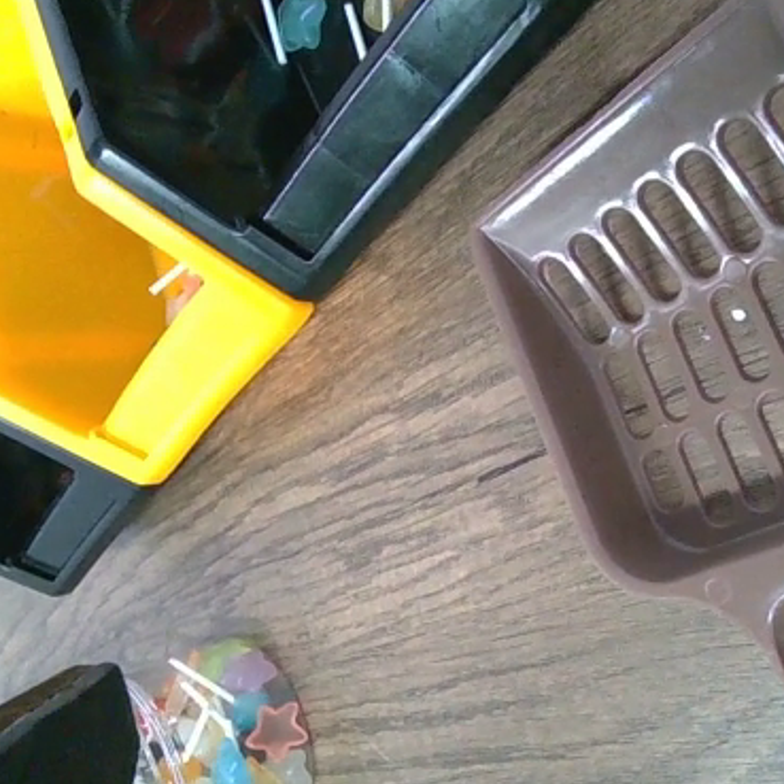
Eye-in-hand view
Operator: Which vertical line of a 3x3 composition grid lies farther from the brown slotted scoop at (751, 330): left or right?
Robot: Left
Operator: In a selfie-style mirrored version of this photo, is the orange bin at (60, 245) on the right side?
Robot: Yes
